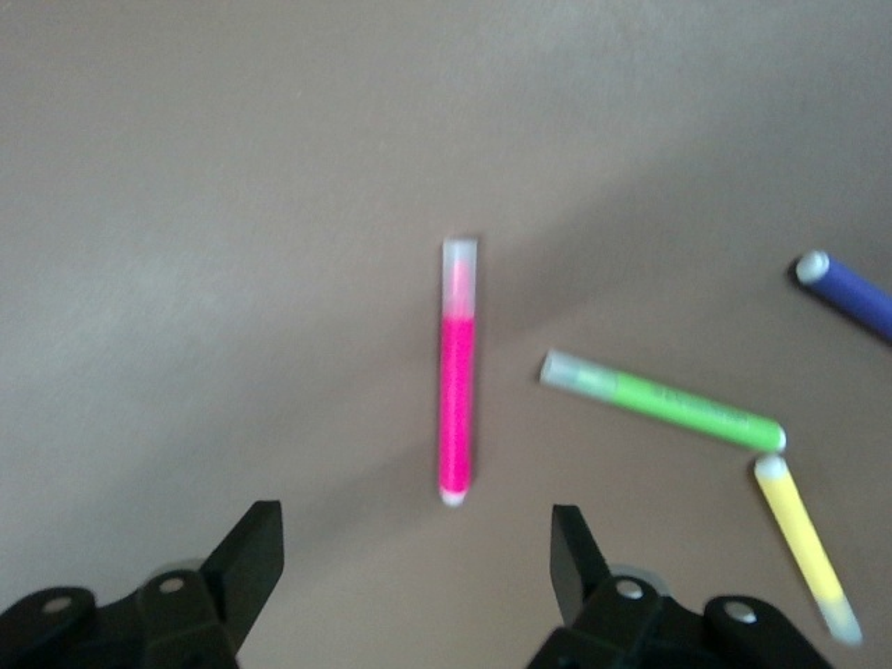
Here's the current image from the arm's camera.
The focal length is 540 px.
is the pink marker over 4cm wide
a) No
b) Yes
a) No
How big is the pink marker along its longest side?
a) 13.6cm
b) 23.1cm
a) 13.6cm
